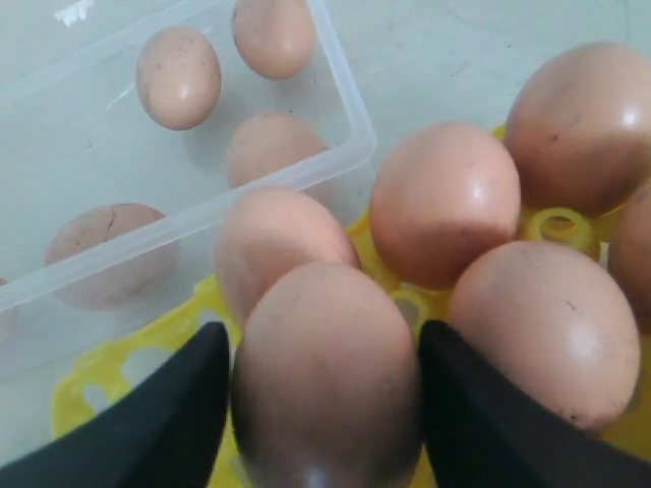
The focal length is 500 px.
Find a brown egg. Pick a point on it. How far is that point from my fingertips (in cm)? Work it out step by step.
Where the fingertips would meet: pixel (321, 355), depth ≈ 12.0 cm
Brown egg: pixel (327, 383), depth ≈ 8.9 cm
Forward = object depth - fingertip depth = 8.9 - 12.0 = -3.1 cm
Right of the fingertips ≈ 0.1 cm
Down from the fingertips ≈ -0.3 cm
Total distance = √(forward² + right² + down²) = √((-3.1)² + 0.1² + (-0.3)²) = 3.1 cm
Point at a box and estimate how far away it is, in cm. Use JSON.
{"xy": [82, 147], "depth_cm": 31.4}
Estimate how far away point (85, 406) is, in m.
0.178
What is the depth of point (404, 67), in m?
0.259
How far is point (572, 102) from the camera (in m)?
0.134
